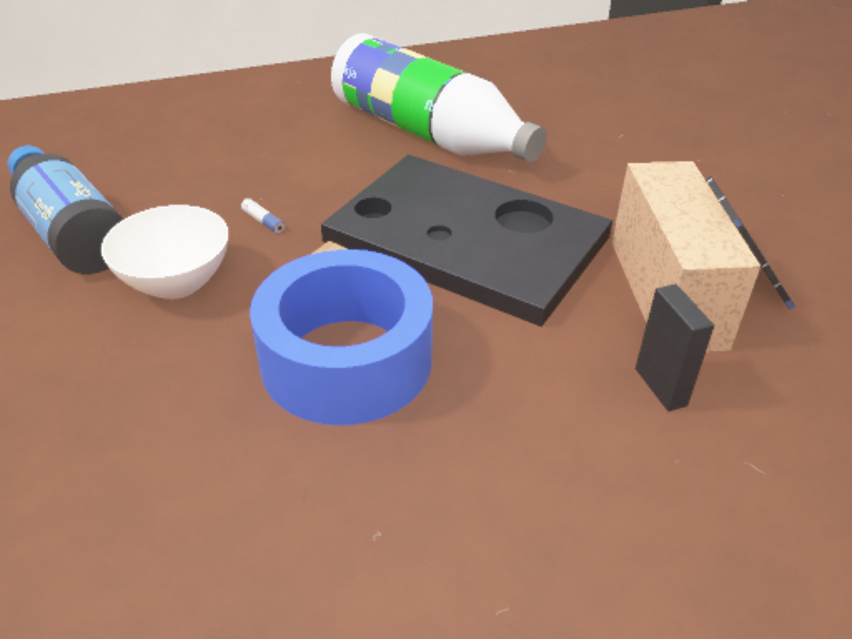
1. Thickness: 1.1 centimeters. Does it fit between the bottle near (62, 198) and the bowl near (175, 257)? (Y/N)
N.
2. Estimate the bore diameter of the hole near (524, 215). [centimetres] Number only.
4.5
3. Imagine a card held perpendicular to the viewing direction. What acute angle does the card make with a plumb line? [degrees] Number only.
41
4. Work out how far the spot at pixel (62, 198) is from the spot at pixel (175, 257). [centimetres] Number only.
8.5
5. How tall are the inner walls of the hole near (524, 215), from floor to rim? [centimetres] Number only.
1.1
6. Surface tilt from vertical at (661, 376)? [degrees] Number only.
0
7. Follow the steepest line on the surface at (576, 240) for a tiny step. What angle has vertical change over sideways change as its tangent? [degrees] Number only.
0
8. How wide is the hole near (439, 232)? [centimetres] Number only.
1.9
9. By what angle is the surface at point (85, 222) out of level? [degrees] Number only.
89
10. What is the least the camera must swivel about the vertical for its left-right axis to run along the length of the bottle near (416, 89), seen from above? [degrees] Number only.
43
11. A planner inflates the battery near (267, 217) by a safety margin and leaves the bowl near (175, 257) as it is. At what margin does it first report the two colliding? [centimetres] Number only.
5.1
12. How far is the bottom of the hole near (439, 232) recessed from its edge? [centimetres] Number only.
0.5
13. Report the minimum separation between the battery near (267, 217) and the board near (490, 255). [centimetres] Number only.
3.3
